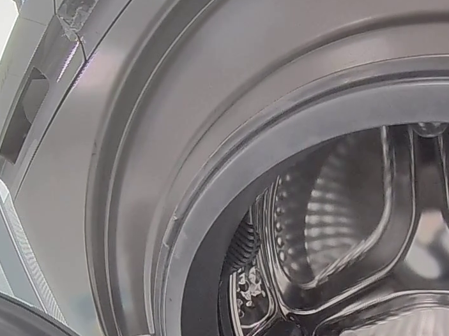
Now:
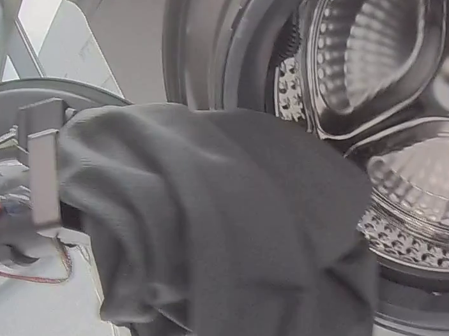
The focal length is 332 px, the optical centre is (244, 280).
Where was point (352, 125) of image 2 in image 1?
[319, 300]
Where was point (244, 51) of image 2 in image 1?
[188, 272]
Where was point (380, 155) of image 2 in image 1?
[353, 329]
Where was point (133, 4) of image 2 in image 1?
[54, 191]
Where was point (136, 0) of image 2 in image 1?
[57, 186]
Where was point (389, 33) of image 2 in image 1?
[353, 199]
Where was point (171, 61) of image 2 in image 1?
[100, 267]
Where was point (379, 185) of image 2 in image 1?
out of view
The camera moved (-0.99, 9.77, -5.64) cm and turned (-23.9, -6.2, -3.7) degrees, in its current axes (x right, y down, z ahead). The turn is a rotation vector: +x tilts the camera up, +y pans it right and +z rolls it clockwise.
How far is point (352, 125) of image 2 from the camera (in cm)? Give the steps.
Same point in image 1: (319, 300)
Lens distortion: too large to triangulate
Depth: about 51.1 cm
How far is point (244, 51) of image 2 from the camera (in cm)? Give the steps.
Same point in image 1: (188, 272)
Lens distortion: too large to triangulate
Depth: about 23.0 cm
